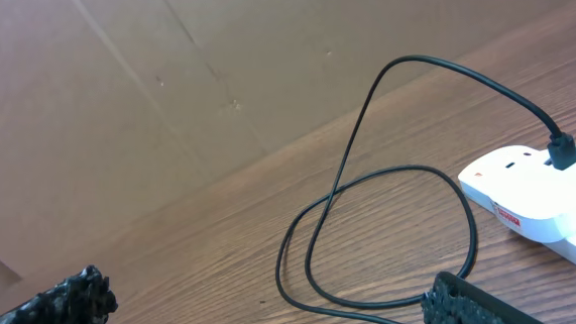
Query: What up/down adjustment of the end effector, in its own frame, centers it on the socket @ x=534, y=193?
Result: Down by 33 millimetres.
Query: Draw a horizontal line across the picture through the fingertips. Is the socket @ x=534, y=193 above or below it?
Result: Above.
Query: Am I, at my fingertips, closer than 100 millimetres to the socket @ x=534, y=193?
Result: No.
